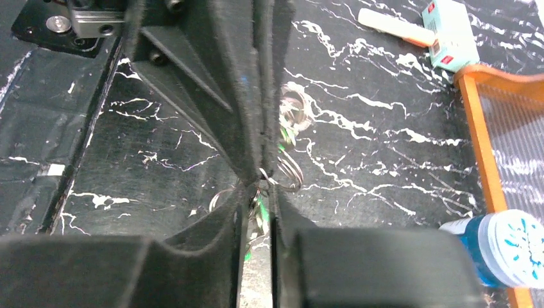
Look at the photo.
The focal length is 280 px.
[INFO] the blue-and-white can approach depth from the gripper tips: 11 mm
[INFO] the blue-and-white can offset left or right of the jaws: right by 199 mm
